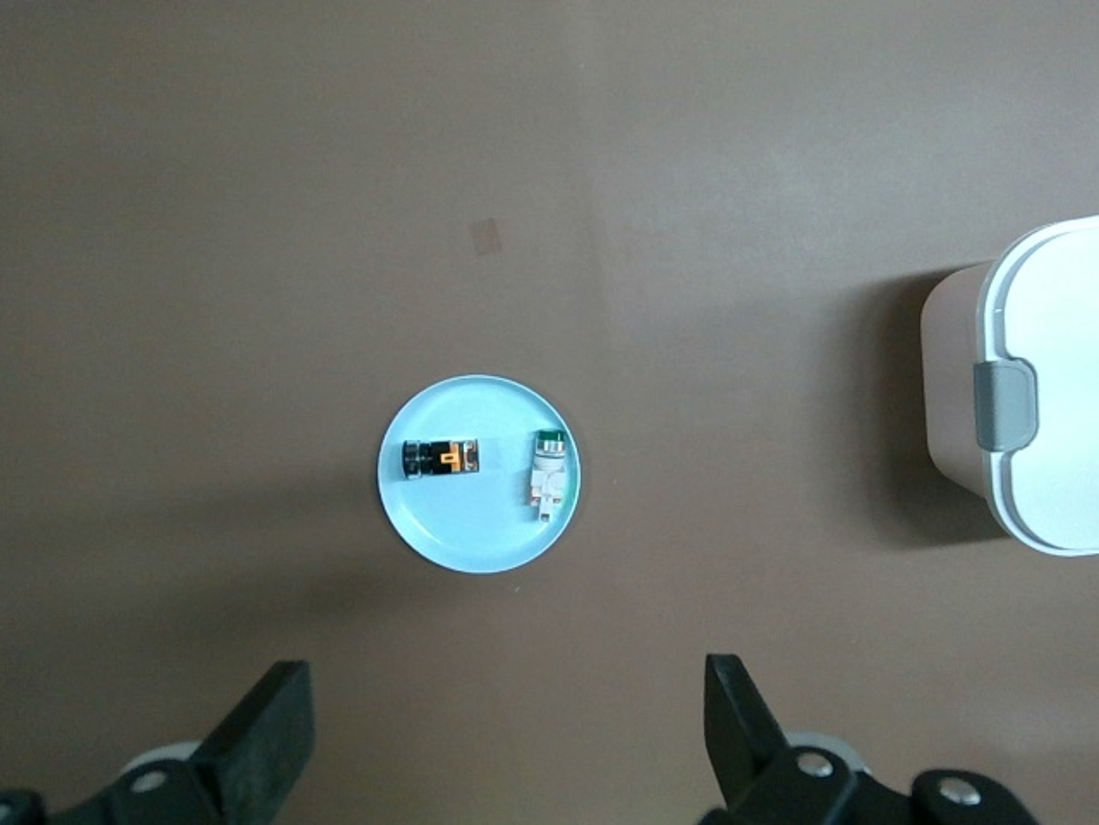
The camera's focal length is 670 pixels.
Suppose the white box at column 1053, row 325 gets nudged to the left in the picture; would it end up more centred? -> Yes
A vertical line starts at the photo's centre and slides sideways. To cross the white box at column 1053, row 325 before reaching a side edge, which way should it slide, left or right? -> Right
